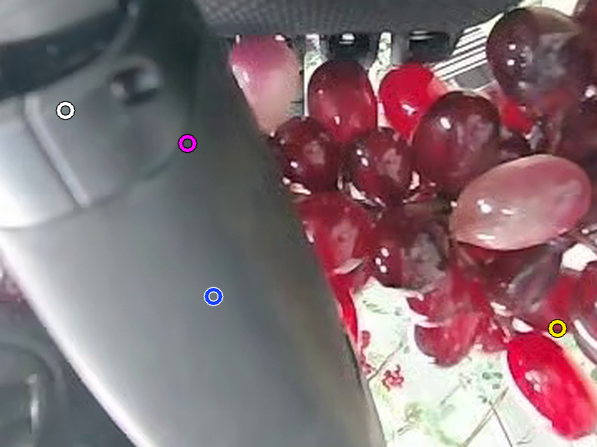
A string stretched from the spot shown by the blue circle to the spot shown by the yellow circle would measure 10 cm.
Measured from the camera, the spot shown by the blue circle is 6 cm away.
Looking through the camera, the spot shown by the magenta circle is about 6 cm away.
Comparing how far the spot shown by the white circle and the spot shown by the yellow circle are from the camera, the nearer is the spot shown by the white circle.
